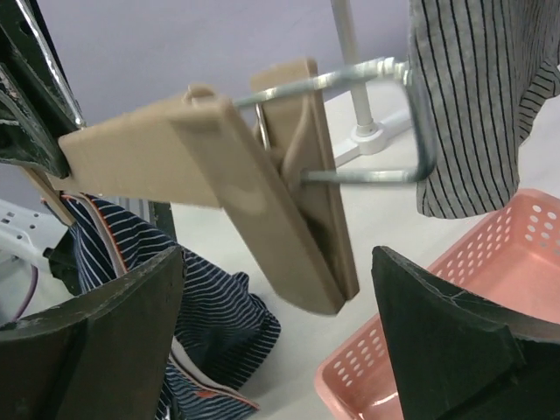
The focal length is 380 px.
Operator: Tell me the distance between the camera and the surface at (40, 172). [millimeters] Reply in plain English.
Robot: That's 240 mm.
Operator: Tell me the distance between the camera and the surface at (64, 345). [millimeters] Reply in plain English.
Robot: That's 68 mm.
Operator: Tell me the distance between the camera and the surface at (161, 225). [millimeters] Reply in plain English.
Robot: That's 680 mm.
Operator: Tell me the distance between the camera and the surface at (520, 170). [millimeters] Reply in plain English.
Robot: That's 502 mm.
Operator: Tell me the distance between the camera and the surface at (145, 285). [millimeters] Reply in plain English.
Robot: That's 106 mm.
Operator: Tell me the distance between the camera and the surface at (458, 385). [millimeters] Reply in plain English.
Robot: That's 77 mm.
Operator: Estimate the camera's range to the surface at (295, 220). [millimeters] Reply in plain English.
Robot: That's 83 mm.
